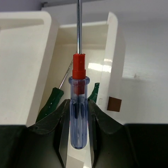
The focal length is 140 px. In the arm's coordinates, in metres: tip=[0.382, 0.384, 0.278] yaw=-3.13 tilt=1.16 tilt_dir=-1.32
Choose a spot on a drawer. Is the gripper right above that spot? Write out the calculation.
Drawer: at (113, 52)
Spot straight below the gripper: (127, 111)
Error right in the image ~ 0.030 m, after correcting for the viewing angle (in raw pixels, the point is left of the landing spot)
Error up in the image ~ 0.070 m
Image right, in the arm's axes = (cos(yaw), sin(yaw)) = (cos(-3.13), sin(-3.13)) = (-1.000, -0.012)
Image up, in the arm's axes = (-sin(yaw), cos(yaw)) = (0.012, -1.000)
Move = error right * image right + error up * image up = 0.030 * (-1.000, -0.012) + 0.070 * (0.012, -1.000) = (-0.029, -0.070) m
New position = tip + move = (0.382, 0.384) + (-0.029, -0.070) = (0.353, 0.314) m
Length of the move = sqrt((-0.029)**2 + (-0.070)**2) = 0.076 m
Lined up (within 0.02 m)? 0.076 >= 0.02, so no
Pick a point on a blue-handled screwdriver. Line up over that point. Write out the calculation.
Blue-handled screwdriver: at (79, 75)
Spot straight below the gripper: (127, 111)
Error right in the image ~ 0.015 m, after correcting for the viewing angle (in raw pixels, the point is left of the landing spot)
Error up in the image ~ 0.022 m
Image right, in the arm's axes = (cos(yaw), sin(yaw)) = (cos(-3.13), sin(-3.13)) = (-1.000, -0.012)
Image up, in the arm's axes = (-sin(yaw), cos(yaw)) = (0.012, -1.000)
Move = error right * image right + error up * image up = 0.015 * (-1.000, -0.012) + 0.022 * (0.012, -1.000) = (-0.015, -0.022) m
New position = tip + move = (0.382, 0.384) + (-0.015, -0.022) = (0.367, 0.362) m
Length of the move = sqrt((-0.015)**2 + (-0.022)**2) = 0.027 m
Lined up before moving (within 0.02 m)? 0.027 >= 0.02, so no
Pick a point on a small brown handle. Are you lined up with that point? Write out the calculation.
Small brown handle: at (114, 103)
Spot straight below the gripper: (127, 111)
Error right in the image ~ 0.018 m, after correcting for the viewing angle (in raw pixels, the point is left of the landing spot)
Error up in the image ~ 0.004 m
Image right, in the arm's axes = (cos(yaw), sin(yaw)) = (cos(-3.13), sin(-3.13)) = (-1.000, -0.012)
Image up, in the arm's axes = (-sin(yaw), cos(yaw)) = (0.012, -1.000)
Move = error right * image right + error up * image up = 0.018 * (-1.000, -0.012) + 0.004 * (0.012, -1.000) = (-0.018, -0.004) m
New position = tip + move = (0.382, 0.384) + (-0.018, -0.004) = (0.364, 0.380) m
Length of the move = sqrt((-0.018)**2 + (-0.004)**2) = 0.018 m
Lined up (within 0.02 m)? 0.018 < 0.02, so yes
